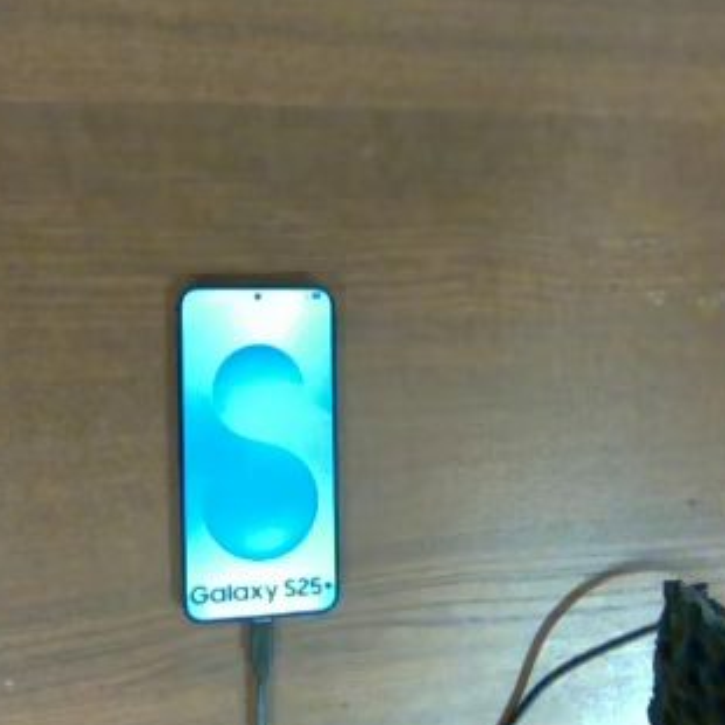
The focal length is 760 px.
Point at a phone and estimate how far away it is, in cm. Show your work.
Location: (258, 478)
Edges: (256, 288), (260, 615)
Apparent size = sqrt((260 - 256)^2 + (615 - 288)^2) = 327 px
True size ≈ 15.6 cm
Distance from the camera = focal length * true size / apparent size = 760 * 15.6 / 327 = 36.3 cm
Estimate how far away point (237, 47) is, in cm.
37.1
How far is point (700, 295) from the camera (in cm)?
43.1
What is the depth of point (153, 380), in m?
0.360
